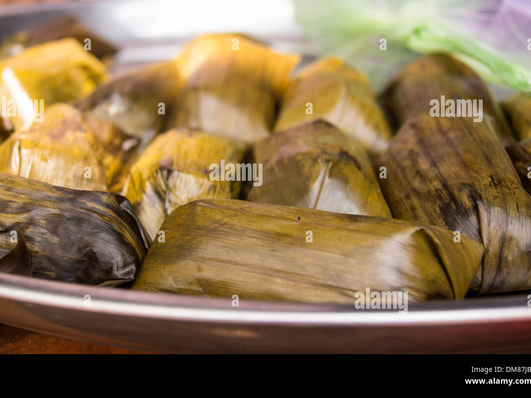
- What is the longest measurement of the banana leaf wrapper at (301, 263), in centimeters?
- I make the banana leaf wrapper at (301, 263) about 11.5 cm.
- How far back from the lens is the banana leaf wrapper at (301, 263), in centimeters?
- It's roughly 22.7 cm from the lens.
